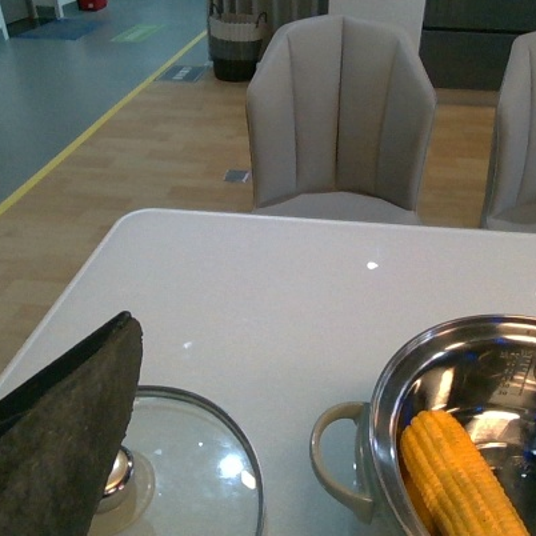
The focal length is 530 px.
The remaining forward travel before the fingers are even with the yellow-orange corn cob is 4 inches.
In the wrist camera frame, the gripper points at the yellow-orange corn cob by going down.
Relative to the jaws, the side-to-side position of the yellow-orange corn cob is 3 inches to the right.
